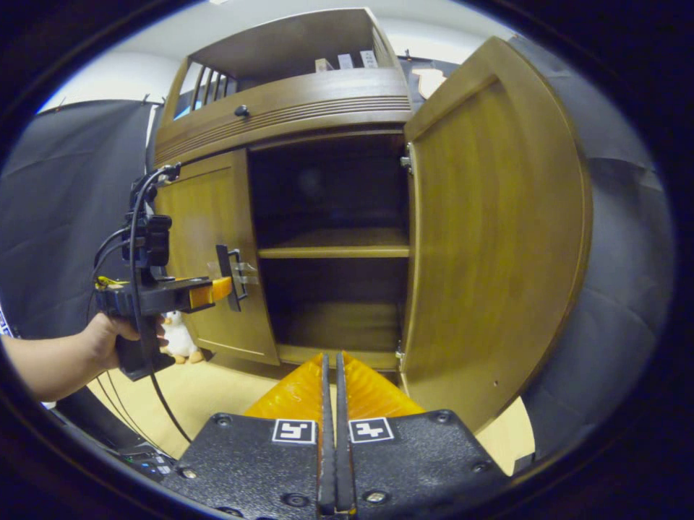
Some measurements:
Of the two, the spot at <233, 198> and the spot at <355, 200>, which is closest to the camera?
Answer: I'd say the spot at <233, 198>.
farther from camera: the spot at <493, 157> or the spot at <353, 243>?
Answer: the spot at <353, 243>
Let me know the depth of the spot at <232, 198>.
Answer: About 328 mm from the camera.
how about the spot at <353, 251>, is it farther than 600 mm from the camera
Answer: No.
